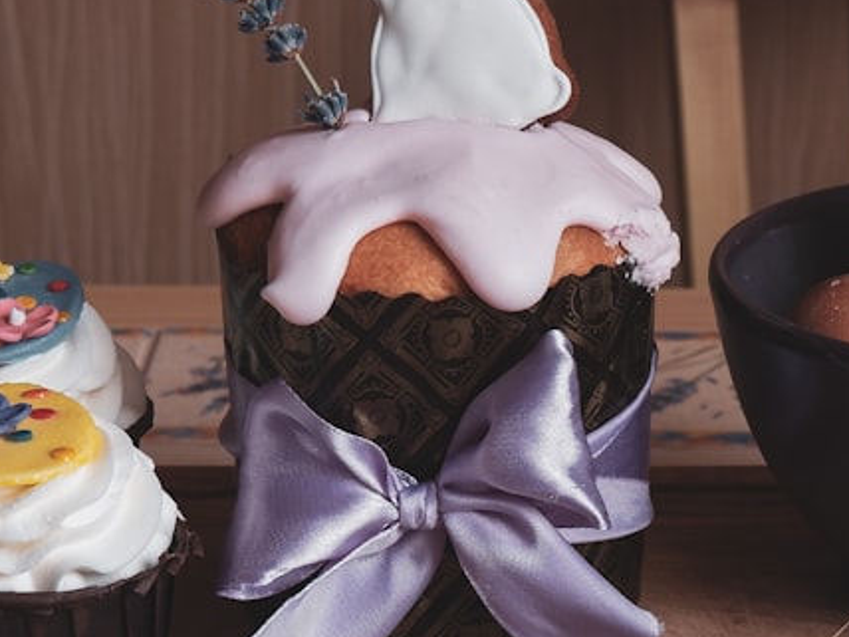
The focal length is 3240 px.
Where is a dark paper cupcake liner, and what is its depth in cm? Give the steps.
Pixel: (425, 409)
Edges: (219, 239), (627, 596)
Apparent size = √((627 − 219)² + (596 − 239)²) = 542 px
True size ≈ 12.1 cm
Distance = focal length × true size / apparent size = 3240 × 12.1 / 542 = 72.3 cm
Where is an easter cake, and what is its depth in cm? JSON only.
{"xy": [437, 320], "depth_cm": 71.1}
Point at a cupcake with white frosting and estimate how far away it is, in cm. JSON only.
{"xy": [26, 574], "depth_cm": 69.0}
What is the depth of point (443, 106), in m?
0.73
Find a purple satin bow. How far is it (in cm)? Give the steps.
Pixel: (409, 526)
Edges: (219, 582), (647, 487)
Apparent size = √((647 − 219)² + (582 − 487)²) = 438 px
True size ≈ 9.8 cm
Distance = focal length × true size / apparent size = 3240 × 9.8 / 438 = 72.5 cm
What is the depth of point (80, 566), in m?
0.69
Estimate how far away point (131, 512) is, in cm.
70.4
